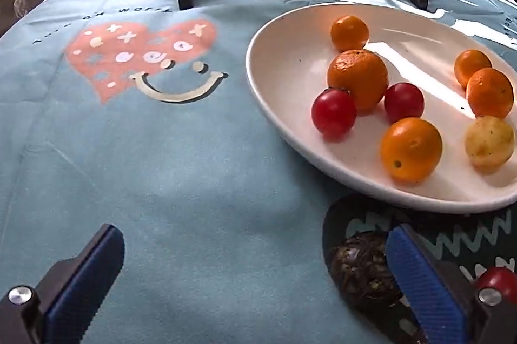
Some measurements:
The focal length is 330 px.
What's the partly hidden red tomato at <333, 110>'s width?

Approximately 3.1 centimetres.

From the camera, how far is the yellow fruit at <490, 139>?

Approximately 17.7 centimetres.

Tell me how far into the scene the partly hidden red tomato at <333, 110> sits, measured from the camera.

Approximately 20.4 centimetres.

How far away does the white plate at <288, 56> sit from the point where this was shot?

Approximately 27.9 centimetres.

